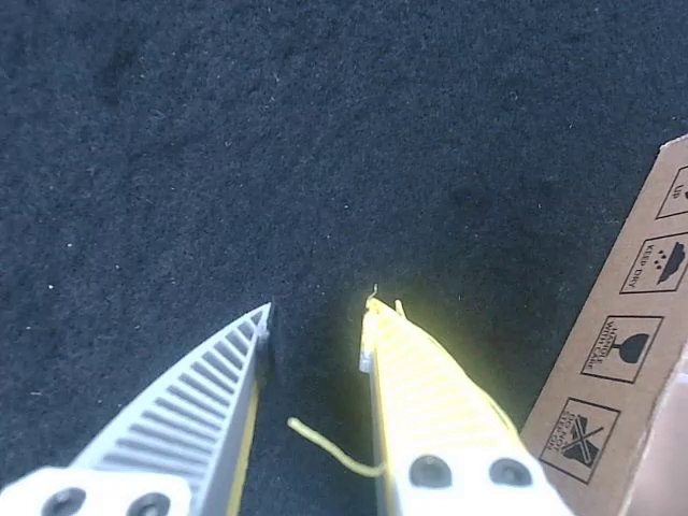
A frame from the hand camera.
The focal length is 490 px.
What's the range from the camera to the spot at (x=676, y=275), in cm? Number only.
14.5
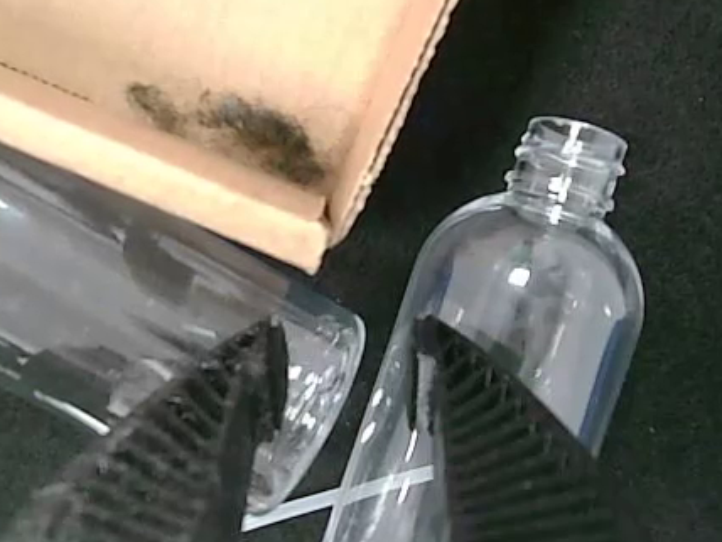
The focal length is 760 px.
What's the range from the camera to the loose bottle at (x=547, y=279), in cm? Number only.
13.2
